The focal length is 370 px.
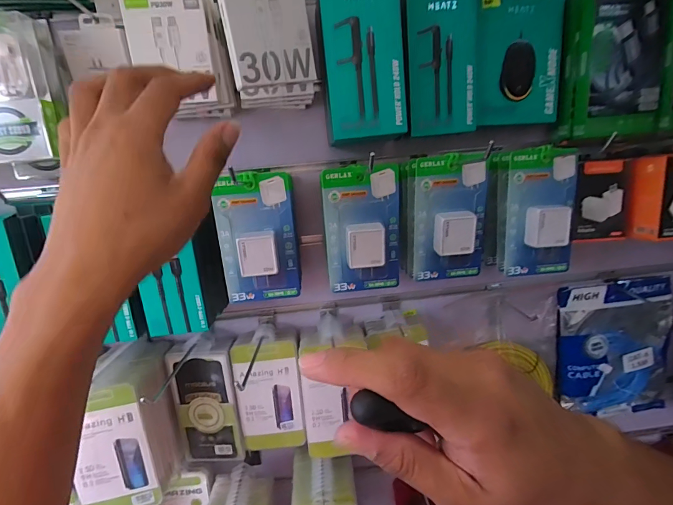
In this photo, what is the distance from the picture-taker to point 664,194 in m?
0.424

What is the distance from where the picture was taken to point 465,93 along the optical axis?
425 millimetres

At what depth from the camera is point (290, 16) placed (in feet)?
1.170

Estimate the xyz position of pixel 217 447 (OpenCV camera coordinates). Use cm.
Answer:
(-17.2, 28.1, 53.5)

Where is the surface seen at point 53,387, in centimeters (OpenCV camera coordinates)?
(-15.0, 7.2, 19.7)

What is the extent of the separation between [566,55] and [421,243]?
28.3 centimetres

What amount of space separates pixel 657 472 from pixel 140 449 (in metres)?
0.491

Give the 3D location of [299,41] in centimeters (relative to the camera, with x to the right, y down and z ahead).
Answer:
(-3.7, -20.8, 36.6)

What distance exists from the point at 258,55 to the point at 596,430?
389mm

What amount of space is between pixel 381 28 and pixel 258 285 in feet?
0.983

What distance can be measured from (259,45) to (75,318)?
286 millimetres

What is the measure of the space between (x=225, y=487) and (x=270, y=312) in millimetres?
252

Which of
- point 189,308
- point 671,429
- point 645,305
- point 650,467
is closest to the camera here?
point 650,467

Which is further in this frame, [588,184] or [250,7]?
[588,184]

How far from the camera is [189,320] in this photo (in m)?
0.441

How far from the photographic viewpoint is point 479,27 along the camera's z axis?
0.414 metres

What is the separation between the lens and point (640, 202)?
452 millimetres

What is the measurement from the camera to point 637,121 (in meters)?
0.431

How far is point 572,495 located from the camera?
171 millimetres

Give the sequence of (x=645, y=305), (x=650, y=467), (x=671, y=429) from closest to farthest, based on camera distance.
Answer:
(x=650, y=467), (x=645, y=305), (x=671, y=429)

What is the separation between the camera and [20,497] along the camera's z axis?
0.608ft

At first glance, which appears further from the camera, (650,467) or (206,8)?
(206,8)
